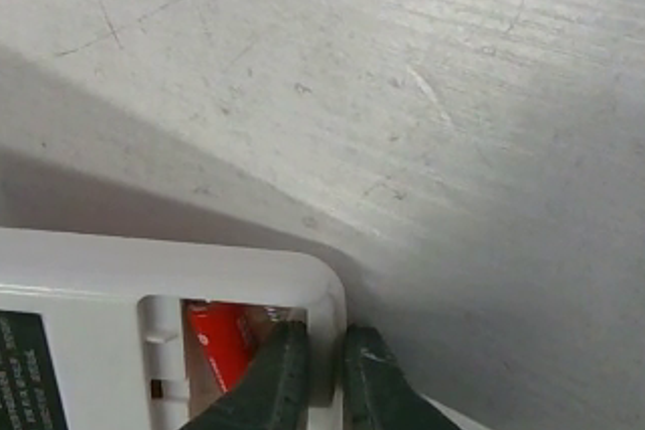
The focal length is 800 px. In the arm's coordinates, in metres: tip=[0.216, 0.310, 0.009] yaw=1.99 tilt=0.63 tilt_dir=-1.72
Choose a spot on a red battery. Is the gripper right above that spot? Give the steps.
Red battery: pixel (220, 328)
Spot straight below the gripper: (336, 331)
Gap right in the picture ≈ -0.010 m
Gap up in the picture ≈ 0.009 m
Picture right, in the arm's axes = (cos(yaw), sin(yaw)) = (cos(1.99), sin(1.99)) = (-0.407, 0.913)
Picture up, in the arm's axes = (-sin(yaw), cos(yaw)) = (-0.913, -0.407)
Move = gap right · picture right + gap up · picture up = -0.010 · (-0.407, 0.913) + 0.009 · (-0.913, -0.407) = (-0.004, -0.013) m
Target = tip + move = (0.216, 0.310) + (-0.004, -0.013) = (0.212, 0.297) m
Distance to move = √((-0.004)² + (-0.013)²) = 0.014 m
Lined up (within 0.02 m)? 0.014 < 0.02, so yes
